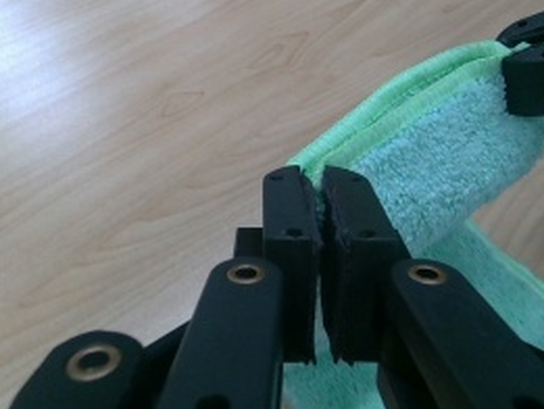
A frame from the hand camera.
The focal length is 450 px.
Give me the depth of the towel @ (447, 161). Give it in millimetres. Approx. 122 millimetres
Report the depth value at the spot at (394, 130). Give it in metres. Approx. 0.115 metres
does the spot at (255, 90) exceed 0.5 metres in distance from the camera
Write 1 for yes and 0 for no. 0
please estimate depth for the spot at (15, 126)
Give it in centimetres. Approx. 25.6 centimetres
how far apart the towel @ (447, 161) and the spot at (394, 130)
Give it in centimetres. Approx. 1.9 centimetres
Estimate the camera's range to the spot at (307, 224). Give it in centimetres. Approx. 8.6 centimetres
